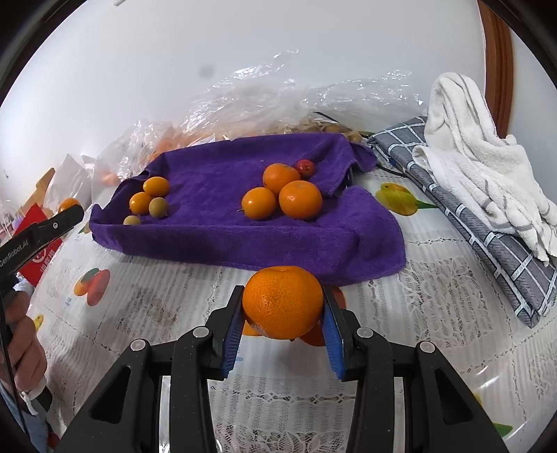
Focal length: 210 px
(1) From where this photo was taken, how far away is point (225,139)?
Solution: ~31.3 cm
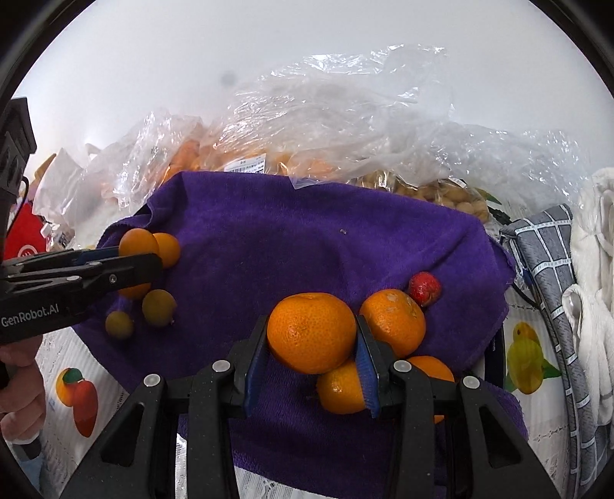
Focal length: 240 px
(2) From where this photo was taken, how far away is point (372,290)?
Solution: ~15.7 cm
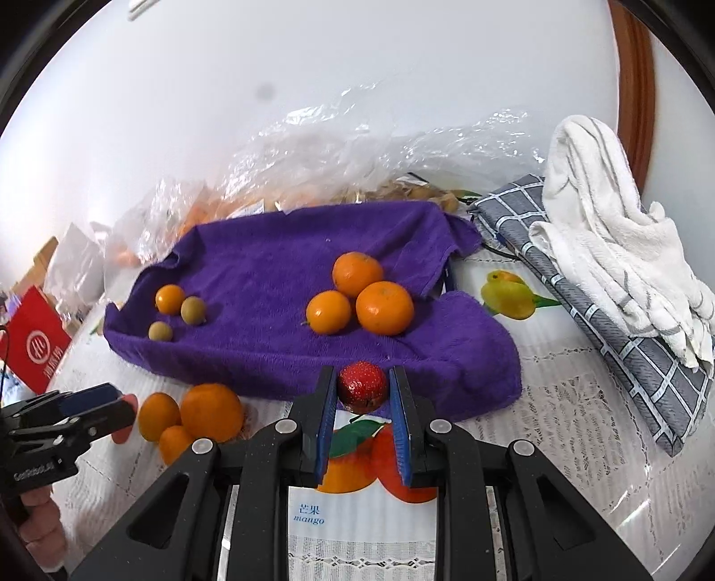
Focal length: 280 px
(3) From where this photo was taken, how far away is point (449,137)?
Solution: ~23.9 cm
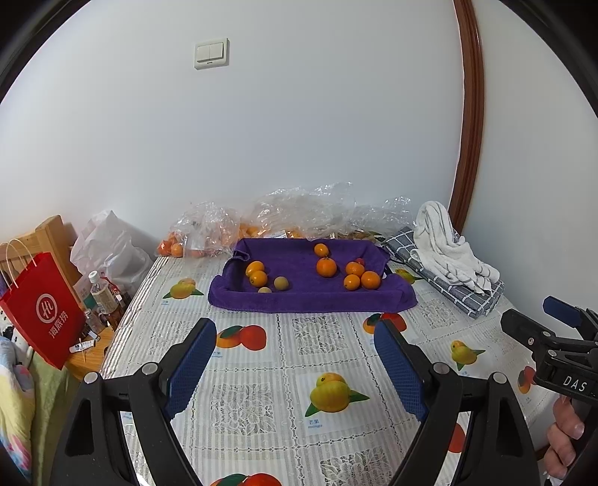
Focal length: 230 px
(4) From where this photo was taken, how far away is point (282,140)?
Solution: ~53.6 cm
